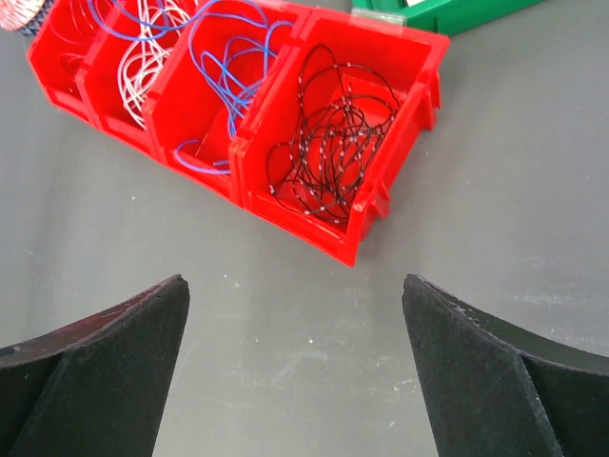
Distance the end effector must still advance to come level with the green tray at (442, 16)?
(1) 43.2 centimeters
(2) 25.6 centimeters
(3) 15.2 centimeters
(2) 25.6 centimeters
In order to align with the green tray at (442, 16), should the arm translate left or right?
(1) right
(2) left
(1) right
